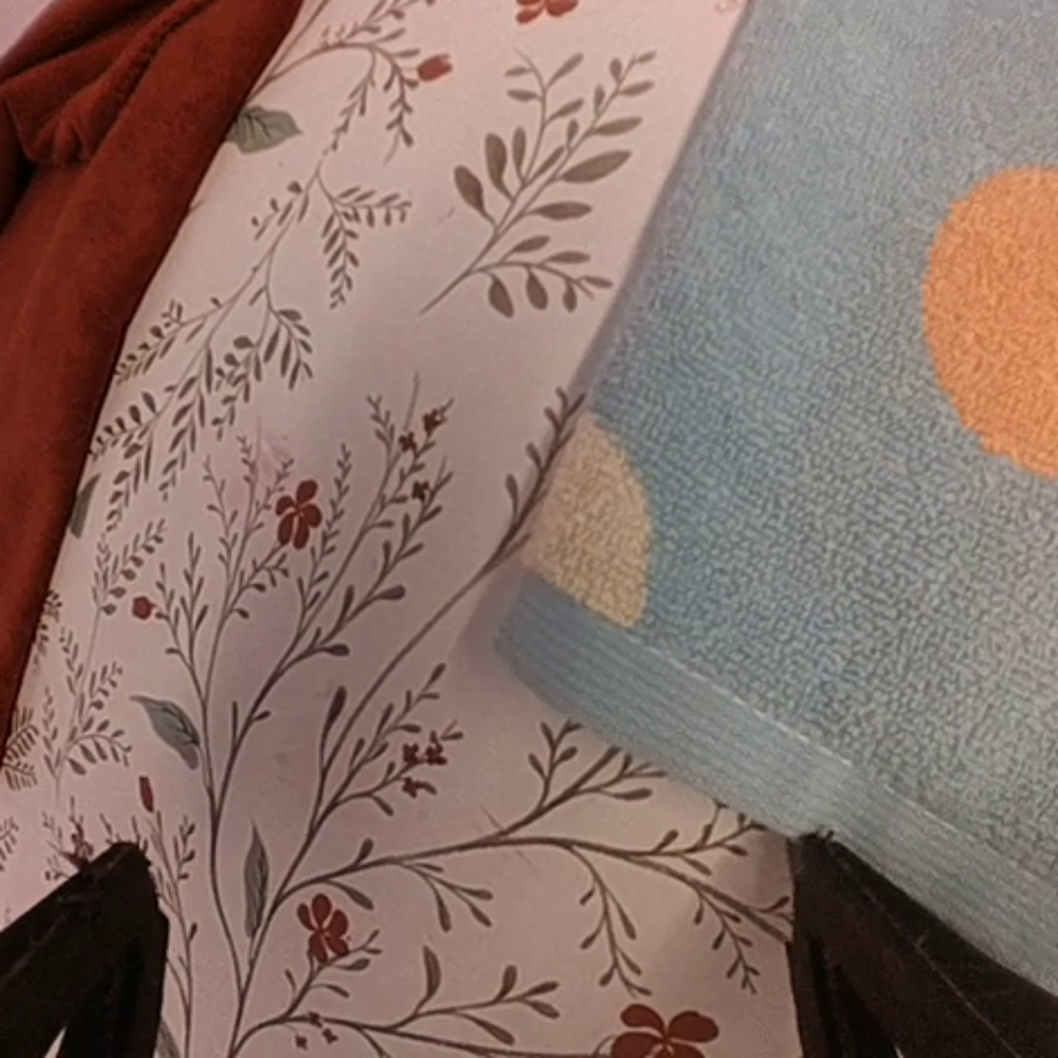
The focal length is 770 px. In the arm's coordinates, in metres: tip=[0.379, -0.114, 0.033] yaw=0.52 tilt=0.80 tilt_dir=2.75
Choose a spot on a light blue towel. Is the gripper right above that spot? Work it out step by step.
Light blue towel: pixel (868, 558)
Going straight down, the gripper lands at: (573, 842)
Offset right in the picture ≈ 0.048 m
Offset up in the picture ≈ 0.044 m
Picture right, in the arm's axes = (cos(yaw), sin(yaw)) = (cos(0.52), sin(0.52)) = (0.868, 0.497)
Picture up, in the arm's axes = (-sin(yaw), cos(yaw)) = (-0.497, 0.868)
Move = offset right × picture right + offset up × picture up = 0.048 × (0.868, 0.497) + 0.044 × (-0.497, 0.868) = (0.020, 0.062) m
New position = tip + move = (0.379, -0.114) + (0.020, 0.062) = (0.399, -0.052) m
Distance to move = √(0.020² + 0.062²) = 0.065 m
Lined up (within 0.02 m)? 0.065 ≥ 0.02, so no
